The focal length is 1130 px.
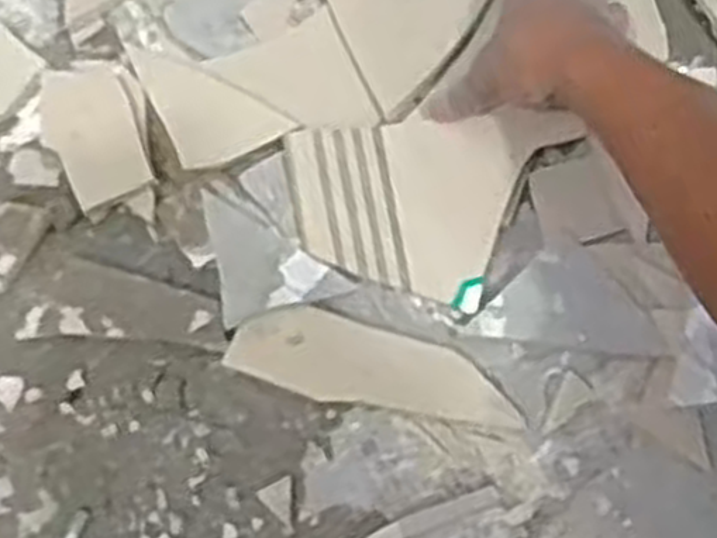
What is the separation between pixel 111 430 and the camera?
0.69 m

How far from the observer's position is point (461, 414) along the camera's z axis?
2.209 feet

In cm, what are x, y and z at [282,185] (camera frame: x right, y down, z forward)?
(-4.7, -5.3, 71.4)

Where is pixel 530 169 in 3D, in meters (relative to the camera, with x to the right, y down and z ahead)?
(0.110, -0.064, 0.716)

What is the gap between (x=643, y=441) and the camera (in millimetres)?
657

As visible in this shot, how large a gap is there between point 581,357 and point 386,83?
0.21 metres

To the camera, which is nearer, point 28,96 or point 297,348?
point 297,348

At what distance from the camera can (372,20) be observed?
72.9cm

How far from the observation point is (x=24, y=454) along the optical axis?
0.69 m

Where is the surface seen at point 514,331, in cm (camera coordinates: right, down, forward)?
(9.3, 3.7, 66.8)

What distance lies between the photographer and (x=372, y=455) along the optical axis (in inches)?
26.44

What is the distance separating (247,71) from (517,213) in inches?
7.89

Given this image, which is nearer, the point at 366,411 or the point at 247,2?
the point at 366,411

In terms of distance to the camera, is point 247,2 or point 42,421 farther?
point 247,2

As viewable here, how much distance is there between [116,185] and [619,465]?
1.151 ft

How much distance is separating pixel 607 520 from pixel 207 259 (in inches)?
11.26

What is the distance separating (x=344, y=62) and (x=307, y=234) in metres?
0.12

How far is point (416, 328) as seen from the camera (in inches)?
27.37

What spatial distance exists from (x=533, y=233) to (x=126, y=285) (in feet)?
0.83

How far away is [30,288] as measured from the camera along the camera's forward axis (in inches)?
28.07

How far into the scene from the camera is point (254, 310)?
0.69 m
